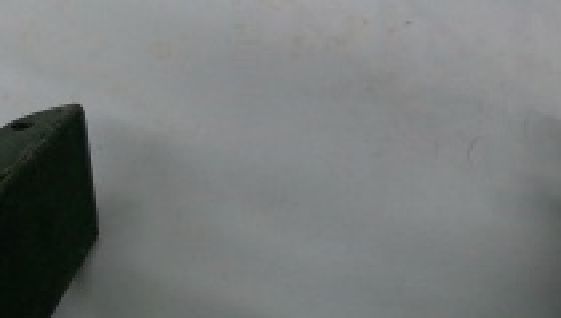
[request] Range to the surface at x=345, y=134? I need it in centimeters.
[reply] Somewhere near 11.0 centimeters.
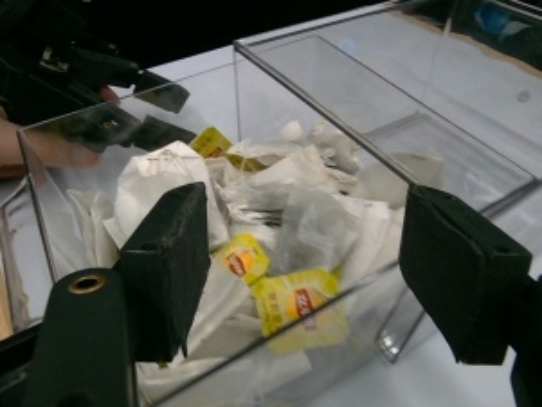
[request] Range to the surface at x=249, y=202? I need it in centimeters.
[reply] Somewhere near 19.6 centimeters.
